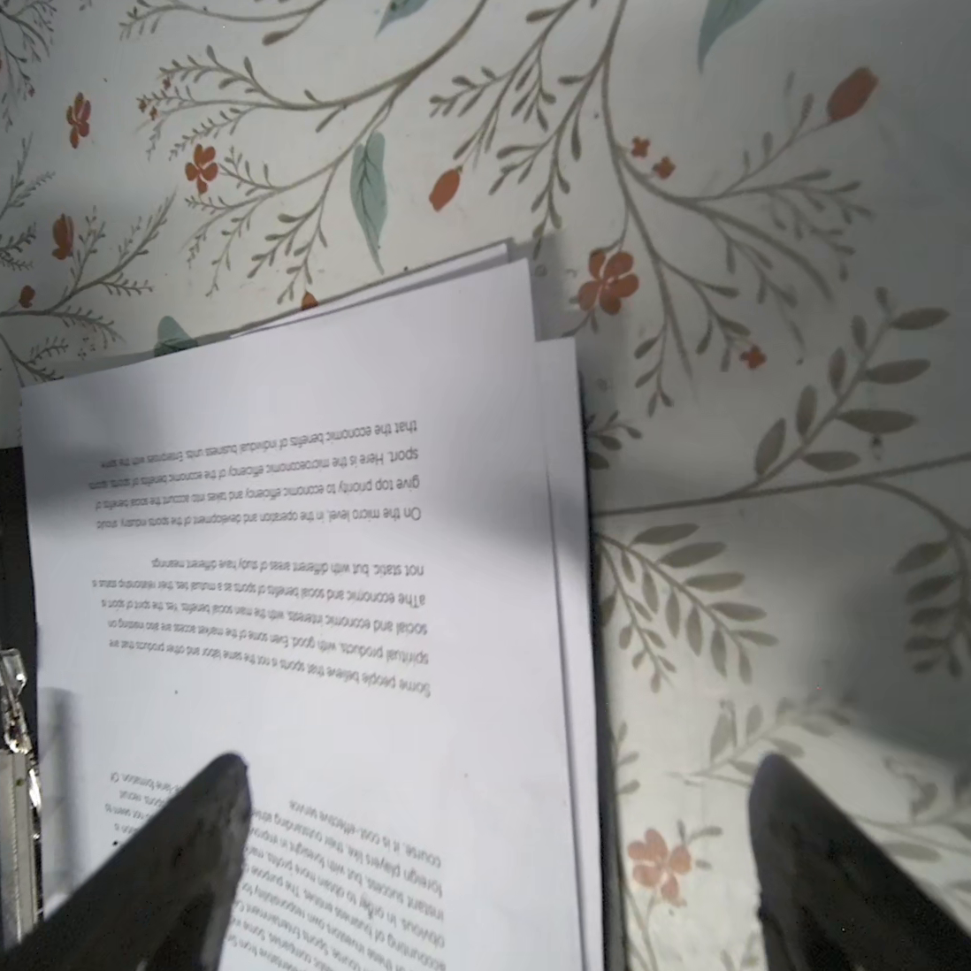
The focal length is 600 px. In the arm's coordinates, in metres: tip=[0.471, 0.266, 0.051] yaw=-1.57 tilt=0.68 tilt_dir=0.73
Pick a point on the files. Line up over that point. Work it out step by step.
Files: at (309, 530)
Spot straight below the gripper: (577, 707)
Error right in the image ≈ -0.079 m
Error up in the image ≈ 0.032 m
Image right, in the arm's axes = (cos(yaw), sin(yaw)) = (cos(-1.57), sin(-1.57)) = (0.001, -1.000)
Image up, in the arm's axes = (-sin(yaw), cos(yaw)) = (1.000, 0.001)
Move = error right × image right + error up × image up = -0.079 × (0.001, -1.000) + 0.032 × (1.000, 0.001) = (0.032, 0.079) m
New position = tip + move = (0.471, 0.266) + (0.032, 0.079) = (0.503, 0.345) m
Distance to move = √(0.032² + 0.079²) = 0.085 m
Lined up before the move (within 0.02 m)? 0.085 ≥ 0.02, so no
